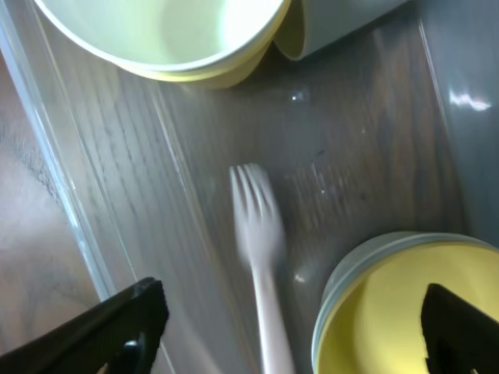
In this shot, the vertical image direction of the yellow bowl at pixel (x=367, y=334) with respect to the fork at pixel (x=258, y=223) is down.
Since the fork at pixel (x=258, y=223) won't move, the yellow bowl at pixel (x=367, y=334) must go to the left in the image to meet it.
